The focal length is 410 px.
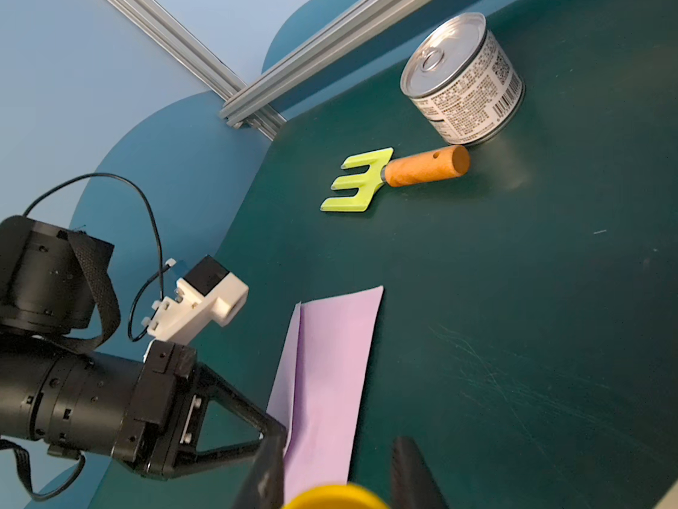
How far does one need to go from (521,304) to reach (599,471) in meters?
0.085

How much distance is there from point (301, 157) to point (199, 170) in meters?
0.179

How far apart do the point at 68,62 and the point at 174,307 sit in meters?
0.462

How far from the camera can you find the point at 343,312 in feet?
1.143

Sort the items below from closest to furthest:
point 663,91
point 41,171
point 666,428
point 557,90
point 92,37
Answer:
point 666,428
point 663,91
point 557,90
point 41,171
point 92,37

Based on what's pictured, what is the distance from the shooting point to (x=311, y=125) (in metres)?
0.629

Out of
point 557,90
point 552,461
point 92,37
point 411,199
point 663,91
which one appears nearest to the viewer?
point 552,461

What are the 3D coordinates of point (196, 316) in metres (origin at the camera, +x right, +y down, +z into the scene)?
(-0.101, 0.040, 0.285)

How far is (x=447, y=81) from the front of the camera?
0.977 feet

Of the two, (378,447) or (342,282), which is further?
(342,282)

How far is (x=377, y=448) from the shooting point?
260 millimetres

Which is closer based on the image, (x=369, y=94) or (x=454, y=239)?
(x=454, y=239)

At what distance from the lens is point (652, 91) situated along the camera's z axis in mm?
246

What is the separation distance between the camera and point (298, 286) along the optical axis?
1.381 feet

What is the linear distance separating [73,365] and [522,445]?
259mm

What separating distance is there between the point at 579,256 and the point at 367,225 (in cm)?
19.2

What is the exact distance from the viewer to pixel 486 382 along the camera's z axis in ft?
0.764

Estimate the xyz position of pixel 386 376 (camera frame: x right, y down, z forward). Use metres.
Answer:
(0.032, 0.077, 0.283)

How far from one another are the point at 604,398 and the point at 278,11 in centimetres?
56.9

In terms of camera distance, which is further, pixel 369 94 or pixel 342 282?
pixel 369 94

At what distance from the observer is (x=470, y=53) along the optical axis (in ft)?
0.959

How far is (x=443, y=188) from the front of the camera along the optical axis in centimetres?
33.7

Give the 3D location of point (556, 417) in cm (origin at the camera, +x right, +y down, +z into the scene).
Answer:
(10.4, 7.2, 20.1)
